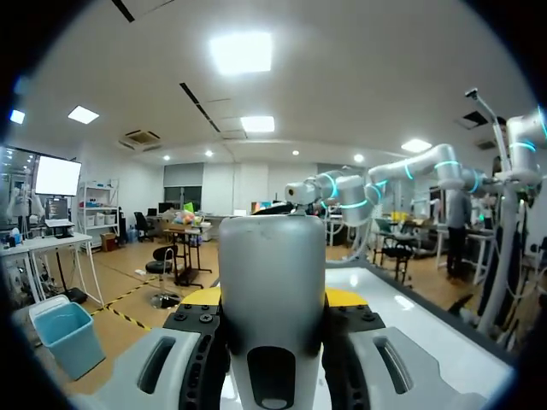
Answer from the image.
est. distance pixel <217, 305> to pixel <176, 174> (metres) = 6.11
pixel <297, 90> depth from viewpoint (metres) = 2.09
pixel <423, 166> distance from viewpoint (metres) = 0.56
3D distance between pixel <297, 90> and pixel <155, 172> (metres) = 5.16
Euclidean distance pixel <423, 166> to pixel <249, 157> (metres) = 4.90
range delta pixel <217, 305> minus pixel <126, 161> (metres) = -3.52
